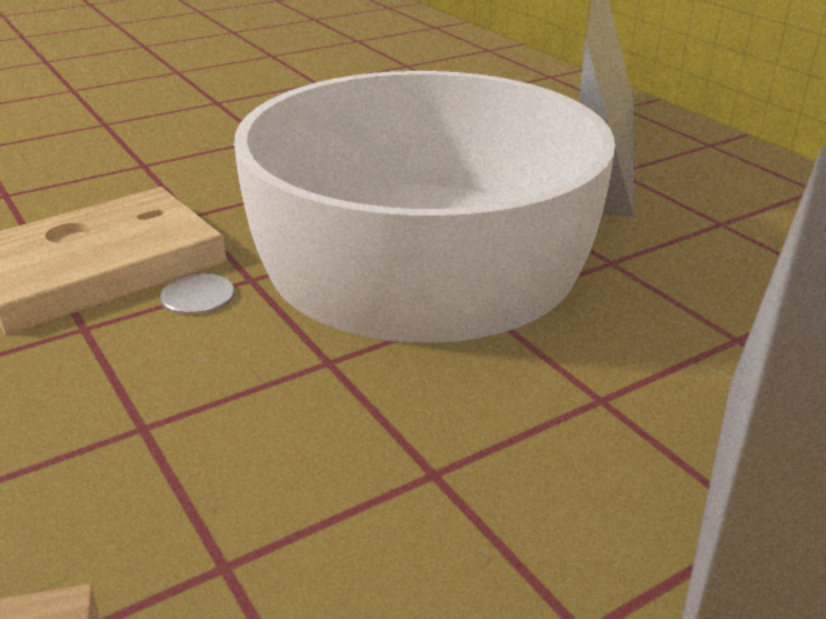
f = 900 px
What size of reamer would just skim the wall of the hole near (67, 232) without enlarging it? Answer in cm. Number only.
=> 1.4
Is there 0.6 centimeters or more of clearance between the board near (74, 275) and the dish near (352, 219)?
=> Yes
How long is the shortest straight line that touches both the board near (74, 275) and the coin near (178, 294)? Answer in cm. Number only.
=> 0.4
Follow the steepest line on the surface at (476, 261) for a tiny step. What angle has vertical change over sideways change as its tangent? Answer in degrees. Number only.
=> 86
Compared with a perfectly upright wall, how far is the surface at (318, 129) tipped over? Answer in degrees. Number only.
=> 4
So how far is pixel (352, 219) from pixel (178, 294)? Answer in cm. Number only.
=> 7.5
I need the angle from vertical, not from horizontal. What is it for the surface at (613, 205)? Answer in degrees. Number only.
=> 0
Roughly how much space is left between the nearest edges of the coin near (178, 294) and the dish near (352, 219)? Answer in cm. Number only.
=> 1.2
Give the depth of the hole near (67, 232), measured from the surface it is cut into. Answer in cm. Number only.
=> 0.3
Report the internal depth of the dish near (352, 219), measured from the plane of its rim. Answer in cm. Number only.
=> 4.2
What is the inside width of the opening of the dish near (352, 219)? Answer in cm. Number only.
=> 11.2
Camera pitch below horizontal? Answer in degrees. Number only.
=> 33
